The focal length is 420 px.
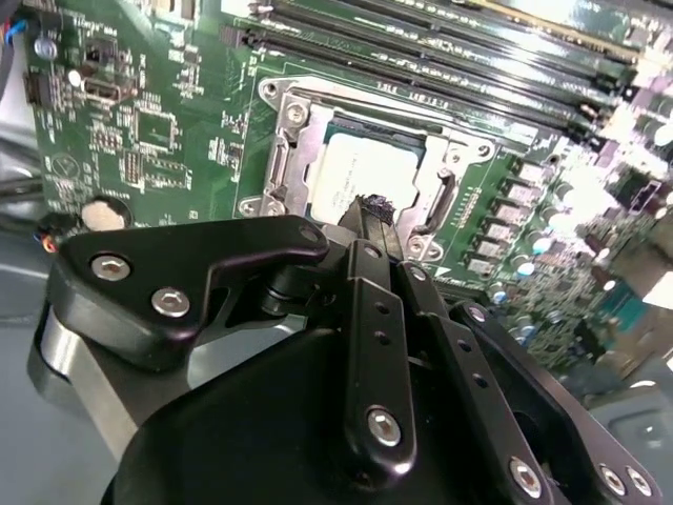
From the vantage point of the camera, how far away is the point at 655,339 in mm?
205

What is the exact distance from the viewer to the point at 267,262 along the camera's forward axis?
0.099 m

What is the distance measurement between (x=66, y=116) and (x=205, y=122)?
0.060 m

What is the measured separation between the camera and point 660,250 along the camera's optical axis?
7.52 inches

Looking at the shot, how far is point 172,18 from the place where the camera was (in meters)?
0.155

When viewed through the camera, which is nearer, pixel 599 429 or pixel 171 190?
pixel 599 429

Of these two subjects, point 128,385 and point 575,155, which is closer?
point 128,385

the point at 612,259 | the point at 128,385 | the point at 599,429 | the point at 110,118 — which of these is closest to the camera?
the point at 128,385

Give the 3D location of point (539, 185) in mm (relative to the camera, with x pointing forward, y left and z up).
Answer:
(189, -93, 29)

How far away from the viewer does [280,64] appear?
163 mm

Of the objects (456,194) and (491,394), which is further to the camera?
(456,194)

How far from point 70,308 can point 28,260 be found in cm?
19.3

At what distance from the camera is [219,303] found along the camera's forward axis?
9.7 centimetres

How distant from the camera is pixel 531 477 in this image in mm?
66

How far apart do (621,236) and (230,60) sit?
0.651ft

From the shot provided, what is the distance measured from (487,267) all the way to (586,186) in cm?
5.8

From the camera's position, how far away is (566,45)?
0.509 feet

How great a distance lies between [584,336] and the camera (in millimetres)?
231

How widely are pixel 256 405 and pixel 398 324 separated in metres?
0.037

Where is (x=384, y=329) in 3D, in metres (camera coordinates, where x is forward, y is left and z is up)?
(0.086, -0.010, -0.016)

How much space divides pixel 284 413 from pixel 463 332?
51mm

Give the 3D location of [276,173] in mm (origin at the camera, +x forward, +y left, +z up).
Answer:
(181, 26, 34)

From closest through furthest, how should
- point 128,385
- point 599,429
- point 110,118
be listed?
point 128,385
point 599,429
point 110,118
